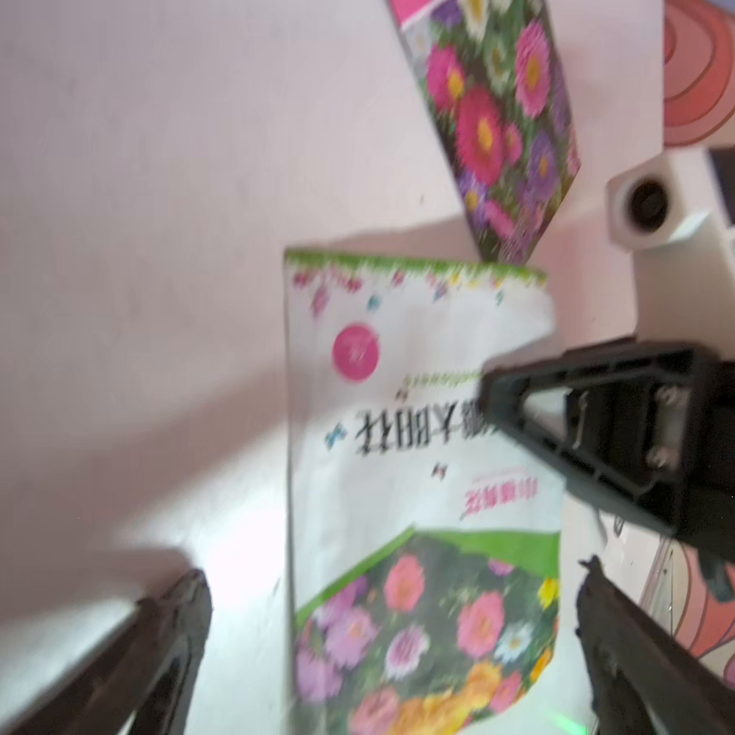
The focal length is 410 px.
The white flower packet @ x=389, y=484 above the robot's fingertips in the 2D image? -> yes
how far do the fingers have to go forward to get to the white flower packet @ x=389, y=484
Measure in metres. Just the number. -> 0.038
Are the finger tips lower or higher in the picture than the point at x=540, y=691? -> higher
